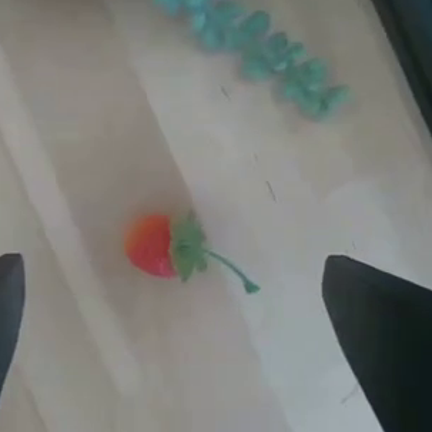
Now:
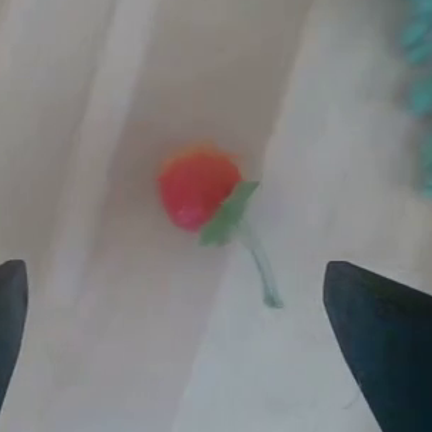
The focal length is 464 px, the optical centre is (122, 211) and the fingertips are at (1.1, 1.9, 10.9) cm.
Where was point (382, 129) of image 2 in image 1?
[247, 107]
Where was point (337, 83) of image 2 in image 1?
[191, 105]
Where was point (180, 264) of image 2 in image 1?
[188, 303]
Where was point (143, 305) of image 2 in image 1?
[189, 349]
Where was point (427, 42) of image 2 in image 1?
[225, 32]
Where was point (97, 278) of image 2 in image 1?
[144, 352]
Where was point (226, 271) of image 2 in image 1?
[226, 285]
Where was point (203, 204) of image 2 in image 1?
[163, 254]
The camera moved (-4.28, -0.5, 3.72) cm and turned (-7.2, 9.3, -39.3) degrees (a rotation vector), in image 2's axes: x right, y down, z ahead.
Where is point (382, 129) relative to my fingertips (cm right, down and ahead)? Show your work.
In image 1: (247, 107)
Lens distortion: small
With the camera's turn undone = (247, 107) rotated by (7.2, -9.3, 39.3) degrees = (232, 132)
Shift in x = 232 − 382 = -150 px
Pixels from centre = 232 − 122 = 110 px
Depth = (focal length × move right − pixels from centre × move ahead) / shift = (464 × (-4.28) − 110 × 3.72) / (-150) = (-1985.92 − 409.2) / (-150) = -2395.12 / (-150) = 16.0 cm
Right of the camera ≈ 9.1 cm
Down from the camera ≈ -2.9 cm
From the fingertips = (right, down, depth) − fingertips = (9.1, -2.9, 16.0) − (1.1, 1.9, 10.9) = (8.0, -4.8, 5.1) cm
Is that point where the fingertips would close? no
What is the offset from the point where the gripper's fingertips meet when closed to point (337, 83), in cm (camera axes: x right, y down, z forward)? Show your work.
In image 1: (191, 105)
Lens distortion: small
With the camera's turn undone = (191, 105) rotated by (7.2, -9.3, 39.3) degrees = (193, 93)
Shift in x = 193 − 337 = -144 px
Pixels from centre = 193 − 122 = 71 px
Depth = (focal length × move right − pixels from centre × move ahead) / shift = (464 × (-4.28) − 71 × 3.72) / (-144) = (-1985.92 − 264.12) / (-144) = -2250.04 / (-144) = 15.6 cm
Right of the camera = (x − centre x) × depth / focal length = (337 − 122) × 15.6 / 464 = 7.2 cm
Down from the camera = (y − centre y) × depth / focal length = (83 − 211) × 15.6 / 464 = -4.3 cm
From the fingertips = (right, down, depth) − fingertips = (7.2, -4.3, 15.6) − (1.1, 1.9, 10.9) = (6.1, -6.2, 4.7) cm
Is that point where the fingertips would close? no
